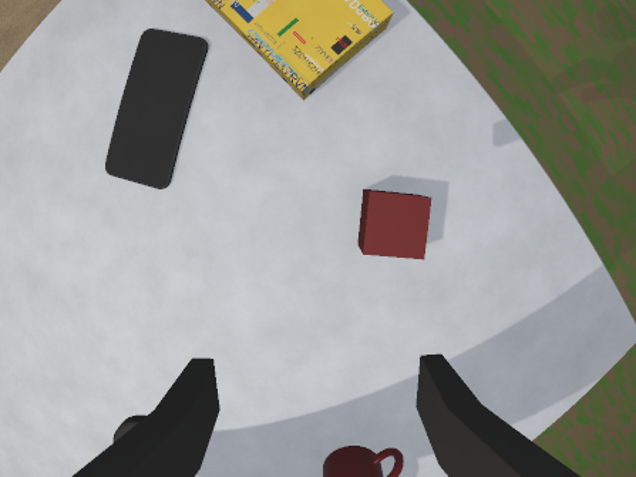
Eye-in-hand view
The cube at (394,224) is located 0.280 meters from the end effector's fingertips.
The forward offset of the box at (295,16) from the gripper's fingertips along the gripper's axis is 0.288 meters.
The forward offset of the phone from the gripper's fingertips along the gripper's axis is 0.328 meters.
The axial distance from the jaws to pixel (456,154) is 0.329 meters.
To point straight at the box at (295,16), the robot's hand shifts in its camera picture up.
